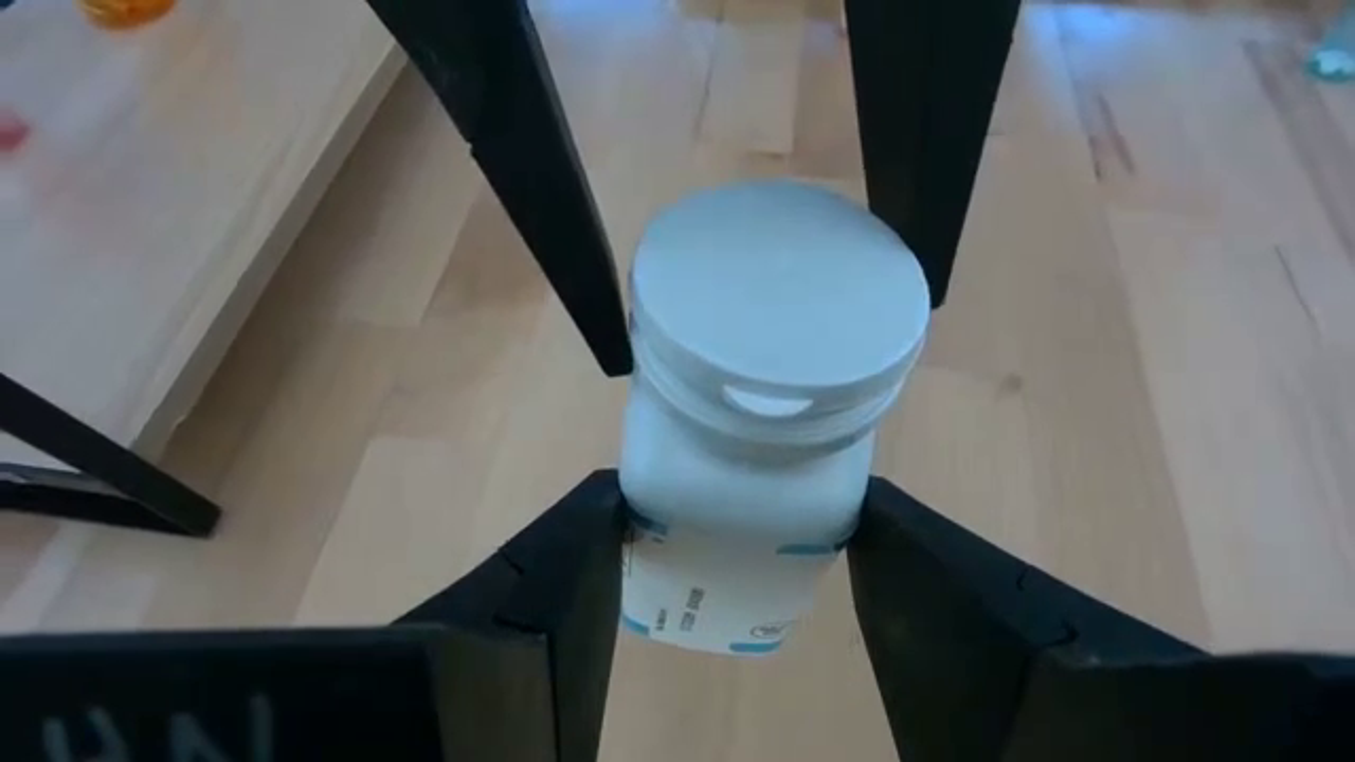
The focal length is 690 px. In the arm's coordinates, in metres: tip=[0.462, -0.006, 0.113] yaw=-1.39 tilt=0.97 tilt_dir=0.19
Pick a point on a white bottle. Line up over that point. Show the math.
White bottle: pixel (767, 424)
Spot straight below the gripper: (747, 506)
Error right in the picture ≈ 0.000 m
Error up in the picture ≈ -0.004 m
Picture right, in the arm's axes = (cos(yaw), sin(yaw)) = (cos(-1.39), sin(-1.39)) = (0.180, -0.984)
Picture up, in the arm's axes = (-sin(yaw), cos(yaw)) = (0.984, 0.180)
Move = error right × picture right + error up × picture up = 0.000 × (0.180, -0.984) + (-0.004) × (0.984, 0.180) = (-0.004, -0.001) m
Goal = tip + move = (0.462, -0.006) + (-0.004, -0.001) = (0.458, -0.007) m
Distance to move = √((-0.004)² + (-0.001)²) = 0.004 m
Lined up to begin with (within 0.02 m)? 0.004 < 0.02, so yes
